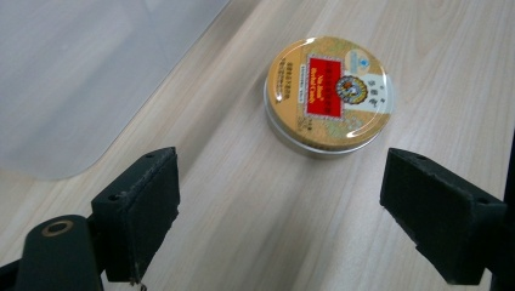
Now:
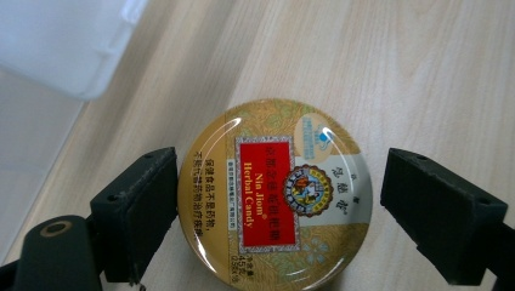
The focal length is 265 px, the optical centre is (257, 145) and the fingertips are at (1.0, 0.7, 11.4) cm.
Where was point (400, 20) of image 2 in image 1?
[418, 21]
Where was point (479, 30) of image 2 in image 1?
[475, 35]
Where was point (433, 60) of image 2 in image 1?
[440, 48]
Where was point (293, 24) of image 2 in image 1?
[344, 13]
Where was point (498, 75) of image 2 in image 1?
[488, 64]
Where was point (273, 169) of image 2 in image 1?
[329, 74]
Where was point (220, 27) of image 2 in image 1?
[295, 7]
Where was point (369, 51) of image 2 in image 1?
[396, 35]
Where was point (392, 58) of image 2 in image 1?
[412, 42]
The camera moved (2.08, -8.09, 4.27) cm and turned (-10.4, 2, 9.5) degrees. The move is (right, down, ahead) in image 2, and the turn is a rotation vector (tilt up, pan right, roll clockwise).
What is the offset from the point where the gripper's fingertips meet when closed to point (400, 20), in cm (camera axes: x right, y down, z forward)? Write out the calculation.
Same point in image 1: (418, 21)
Lens distortion: small
Without the rotation = (418, 21) rotated by (10.4, -2, -9.5) degrees = (395, -68)
Shift in y = -68 − 20 = -88 px
Pixels from centre = -68 − 145 = -213 px
Depth = (focal length × move down − pixels from centre × move ahead) / shift = (265 × (-8.09) − (-213) × 4.27) / (-88) = (-2143.85 − (-909.51)) / (-88) = -1234.34 / (-88) = 14.0 cm
Right of the camera = (x − centre x) × depth / focal length = (400 − 257) × 14.0 / 265 = 7.6 cm
Down from the camera = (y − centre y) × depth / focal length = (20 − 145) × 14.0 / 265 = -6.6 cm
Offset = (right, down, depth) − fingertips = (7.6, -6.6, 14.0) − (1.0, 0.7, 11.4) = (6.6, -7.3, 2.6) cm
Between the fingers? no
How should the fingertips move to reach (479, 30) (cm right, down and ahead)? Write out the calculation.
Same point in image 1: (475, 35)
Lens distortion: small
Without the rotation = (475, 35) rotated by (10.4, -2, -9.5) degrees = (456, -61)
Shift in y = -61 − 30 = -91 px
Pixels from centre = -61 − 145 = -206 px
Depth = (focal length × move down − pixels from centre × move ahead) / shift = (265 × (-8.09) − (-206) × 4.27) / (-91) = (-2143.85 − (-879.62)) / (-91) = -1264.23 / (-91) = 13.9 cm
Right of the camera ≈ 11.8 cm
Down from the camera ≈ -6.1 cm
Offset = (right, down, depth) − fingertips = (11.8, -6.1, 13.9) − (1.0, 0.7, 11.4) = (10.8, -6.8, 2.5) cm
Between the fingers? no
